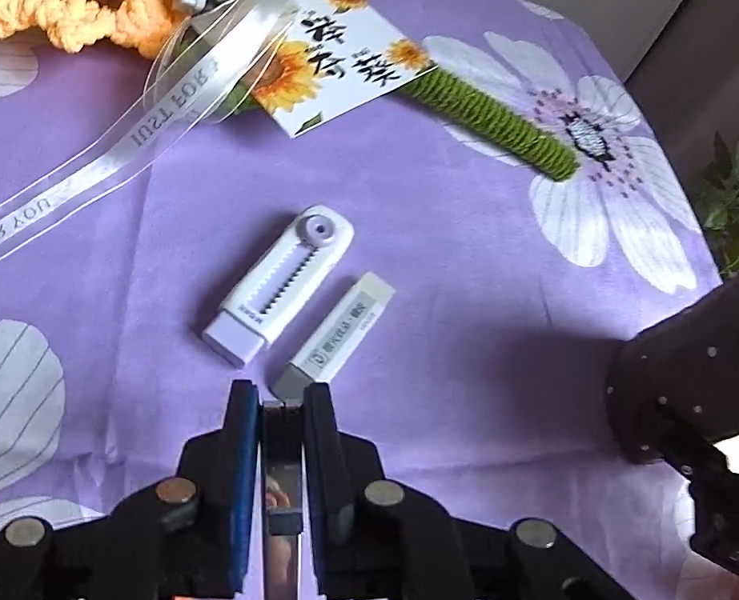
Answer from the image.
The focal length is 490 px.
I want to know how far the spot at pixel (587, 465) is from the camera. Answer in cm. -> 21.0 cm
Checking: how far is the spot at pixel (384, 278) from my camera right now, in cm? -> 21.8 cm
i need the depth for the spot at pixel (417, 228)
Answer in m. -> 0.237 m
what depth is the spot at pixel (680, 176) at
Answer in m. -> 0.761 m
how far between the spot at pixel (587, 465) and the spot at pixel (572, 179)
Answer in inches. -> 7.2 in
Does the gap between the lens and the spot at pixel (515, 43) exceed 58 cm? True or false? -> false
